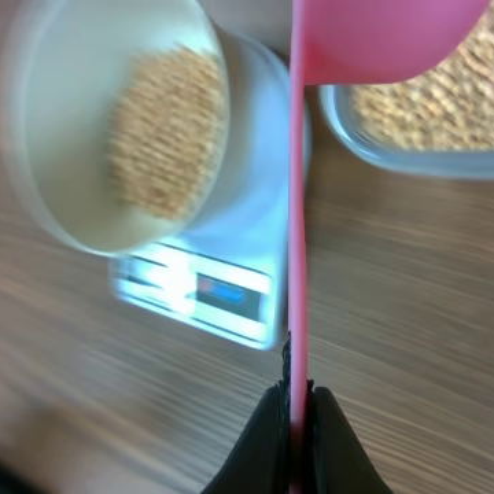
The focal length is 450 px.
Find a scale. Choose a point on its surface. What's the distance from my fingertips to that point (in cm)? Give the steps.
Where the fingertips would meet: pixel (299, 410), depth ≈ 9.5 cm
Scale: pixel (205, 276), depth ≈ 33.7 cm
Ahead = object depth - fingertip depth = 33.7 - 9.5 = 24.2 cm
Right of the fingertips ≈ -7.1 cm
Down from the fingertips ≈ -1.2 cm
Total distance = √(ahead² + right² + down²) = √(24.2² + (-7.1)² + (-1.2)²) = 25.2 cm
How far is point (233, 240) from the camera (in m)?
0.32
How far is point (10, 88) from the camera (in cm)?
44.5
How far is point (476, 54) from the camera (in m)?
0.23
